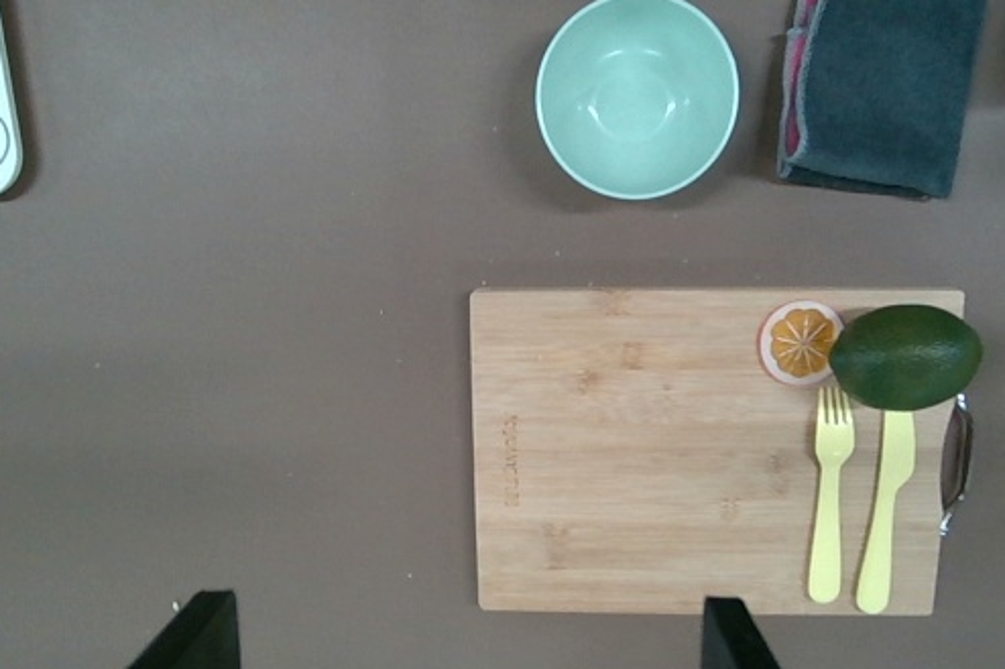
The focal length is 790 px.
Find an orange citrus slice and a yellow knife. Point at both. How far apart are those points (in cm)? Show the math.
Orange citrus slice: at (798, 334), depth ~ 52.3 cm
Yellow knife: at (898, 426), depth ~ 53.3 cm
Gap across the image ~ 9.5 cm
Depth gap = 53.3 - 52.3 = 1.0 cm
Total distance = sqrt(gap across the image**2 + depth gap**2) = sqrt(9.5**2 + 1.0**2) = 9.6 cm
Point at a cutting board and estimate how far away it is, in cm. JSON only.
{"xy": [649, 472], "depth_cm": 55.3}
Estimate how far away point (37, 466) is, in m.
0.595
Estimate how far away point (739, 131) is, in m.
0.520
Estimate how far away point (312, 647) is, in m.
0.610
